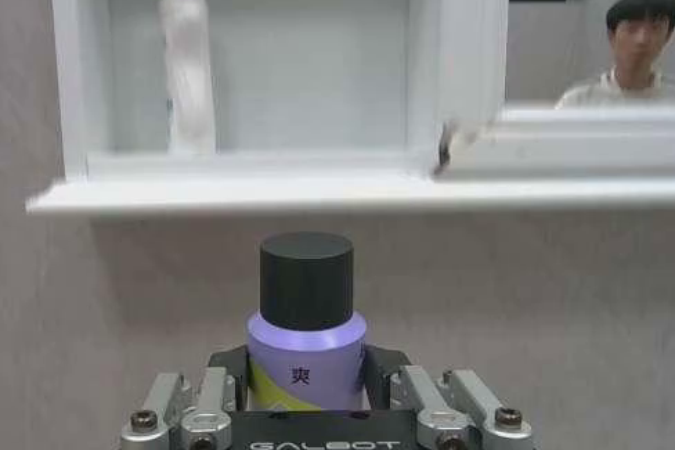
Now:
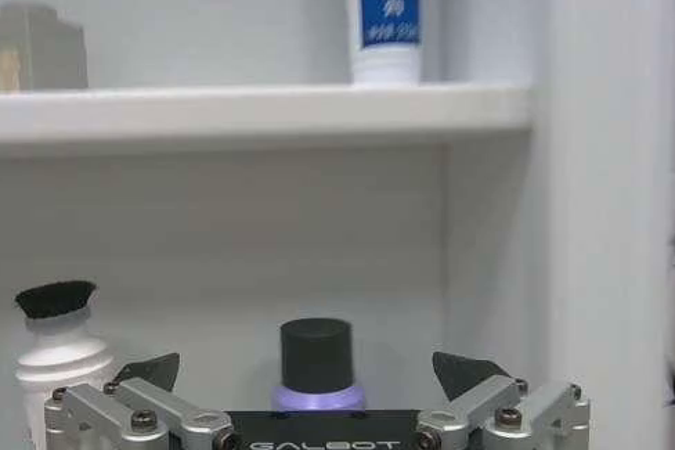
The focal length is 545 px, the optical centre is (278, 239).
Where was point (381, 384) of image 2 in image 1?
[364, 67]
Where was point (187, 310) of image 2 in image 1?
[246, 11]
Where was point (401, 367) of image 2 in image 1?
[377, 57]
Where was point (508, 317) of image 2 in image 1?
out of view
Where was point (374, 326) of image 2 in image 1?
[361, 28]
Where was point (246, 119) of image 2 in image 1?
out of view
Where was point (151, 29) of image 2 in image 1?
out of view
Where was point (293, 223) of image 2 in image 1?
out of view
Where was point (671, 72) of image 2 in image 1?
out of view
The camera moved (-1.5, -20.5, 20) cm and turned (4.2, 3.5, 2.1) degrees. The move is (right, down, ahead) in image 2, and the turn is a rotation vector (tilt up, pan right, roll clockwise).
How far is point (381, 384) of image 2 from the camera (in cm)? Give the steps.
Match in image 1: (364, 67)
Lens distortion: small
Corrected for the turn = (364, 67) rotated by (-4.2, -3.5, -2.1) degrees = (323, 109)
Parallax in y = 109 − 384 = -275 px
Pixels from centre = 109 − 239 = -130 px
Depth = (focal length × move down − pixels from centre × move ahead) / parallax = (545 × (-20.5) − (-130) × 20) / (-275) = (-11172.5 − (-2600)) / (-275) = -8572.5 / (-275) = 31.2 cm
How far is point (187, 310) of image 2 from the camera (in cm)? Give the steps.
Match in image 1: (246, 11)
Lens distortion: small
Corrected for the turn = (246, 11) rotated by (-4.2, -3.5, -2.1) degrees = (206, 57)
Parallax in y = 57 − 310 = -253 px
Pixels from centre = 57 − 239 = -182 px
Depth = (focal length × move down − pixels from centre × move ahead) / parallax = (545 × (-20.5) − (-182) × 20) / (-253) = (-11172.5 − (-3640)) / (-253) = -7532.5 / (-253) = 29.8 cm
